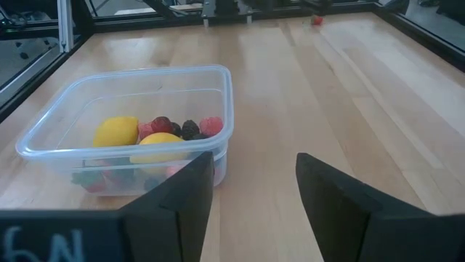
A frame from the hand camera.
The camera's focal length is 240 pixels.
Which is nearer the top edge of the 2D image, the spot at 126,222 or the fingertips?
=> the fingertips
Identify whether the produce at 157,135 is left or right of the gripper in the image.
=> left
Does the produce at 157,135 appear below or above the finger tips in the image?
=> above
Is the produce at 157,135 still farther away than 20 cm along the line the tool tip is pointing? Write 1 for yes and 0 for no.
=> 0
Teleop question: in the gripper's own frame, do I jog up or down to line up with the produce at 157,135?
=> down
